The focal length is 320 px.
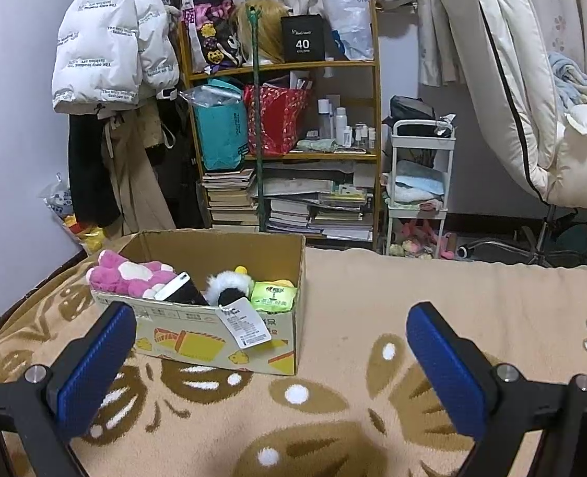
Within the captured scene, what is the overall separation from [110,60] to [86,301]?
699 mm

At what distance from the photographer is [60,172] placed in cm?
108.8

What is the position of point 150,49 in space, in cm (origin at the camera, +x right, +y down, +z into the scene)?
(-46.3, -61.4, 84.6)

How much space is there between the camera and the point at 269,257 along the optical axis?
17.27 inches

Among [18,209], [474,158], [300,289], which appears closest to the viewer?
[300,289]

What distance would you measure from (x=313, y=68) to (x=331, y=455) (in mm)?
1144

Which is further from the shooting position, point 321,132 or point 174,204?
point 174,204

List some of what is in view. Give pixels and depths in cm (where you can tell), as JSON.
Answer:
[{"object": "white trolley", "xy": [417, 189], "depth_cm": 96.7}, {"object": "cream reclining chair", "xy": [550, 100]}, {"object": "beige patterned blanket", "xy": [326, 434], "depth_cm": 29.1}, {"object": "paper tag", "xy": [247, 327], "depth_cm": 30.8}, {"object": "wooden shelf", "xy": [289, 66], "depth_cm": 95.7}, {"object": "cardboard box", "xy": [216, 338], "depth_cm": 33.2}]

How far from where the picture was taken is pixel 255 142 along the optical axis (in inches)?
44.09

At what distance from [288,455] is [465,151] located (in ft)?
4.429

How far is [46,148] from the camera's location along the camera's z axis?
1.010 meters

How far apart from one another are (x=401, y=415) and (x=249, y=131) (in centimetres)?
103.2

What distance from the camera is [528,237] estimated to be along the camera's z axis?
1091 millimetres

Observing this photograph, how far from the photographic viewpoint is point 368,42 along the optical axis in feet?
2.902

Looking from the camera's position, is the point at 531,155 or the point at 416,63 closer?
the point at 531,155

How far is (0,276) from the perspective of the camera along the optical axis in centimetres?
86.9

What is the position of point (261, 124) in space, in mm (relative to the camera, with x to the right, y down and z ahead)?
(-109, -394, 1062)

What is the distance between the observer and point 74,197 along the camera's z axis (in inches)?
40.31
